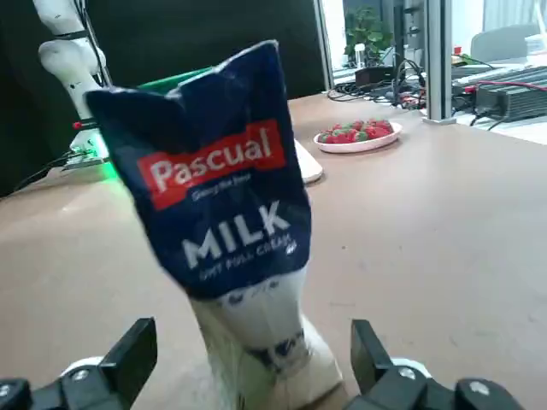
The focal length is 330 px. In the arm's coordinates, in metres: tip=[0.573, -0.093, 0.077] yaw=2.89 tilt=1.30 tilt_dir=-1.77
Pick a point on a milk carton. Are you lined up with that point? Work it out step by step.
Milk carton: pixel (231, 231)
Spot straight below the gripper: below the picture
Error right in the picture ≈ 0.002 m
Error up in the picture ≈ -0.007 m (measured parallel to the ground, though from here the point appears above the landing spot)
Picture right, in the arm's axes = (cos(yaw), sin(yaw)) = (cos(2.89), sin(2.89)) = (-0.969, 0.249)
Picture up, in the arm's axes = (-sin(yaw), cos(yaw)) = (-0.249, -0.969)
Move = error right × picture right + error up × picture up = 0.002 × (-0.969, 0.249) + (-0.007) × (-0.249, -0.969) = (0.000, 0.007) m
Goal = tip + move = (0.573, -0.093) + (0.000, 0.007) = (0.573, -0.086) m
Distance to move = √(0.000² + 0.007²) = 0.007 m
Lined up (within 0.02 m)? 0.007 < 0.02, so yes
